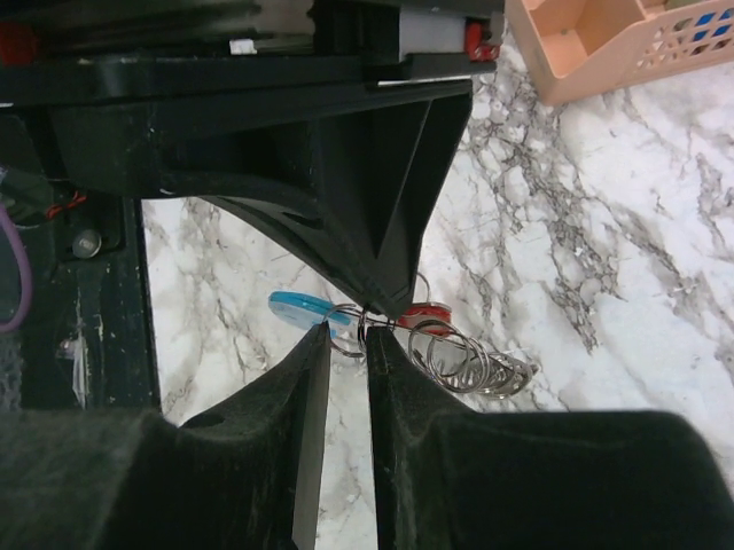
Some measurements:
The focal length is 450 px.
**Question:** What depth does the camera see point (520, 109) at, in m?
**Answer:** 0.450 m

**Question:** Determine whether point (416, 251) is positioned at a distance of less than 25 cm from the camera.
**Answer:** yes

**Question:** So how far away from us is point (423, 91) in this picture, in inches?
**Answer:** 4.1 in

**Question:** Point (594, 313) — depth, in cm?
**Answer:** 38.9 cm

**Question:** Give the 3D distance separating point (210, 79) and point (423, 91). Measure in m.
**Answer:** 0.058 m

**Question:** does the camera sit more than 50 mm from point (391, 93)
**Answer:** yes

